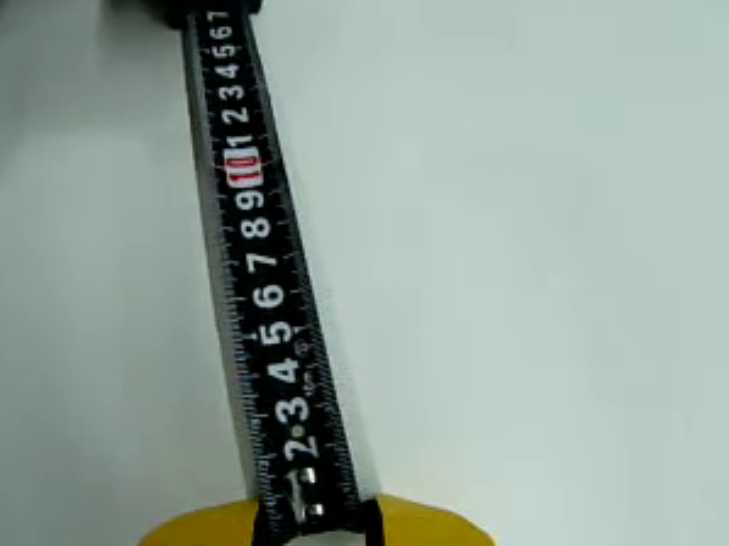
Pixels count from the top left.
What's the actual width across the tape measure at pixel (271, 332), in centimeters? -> 2.3 cm
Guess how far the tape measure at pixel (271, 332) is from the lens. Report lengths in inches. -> 4.8 in
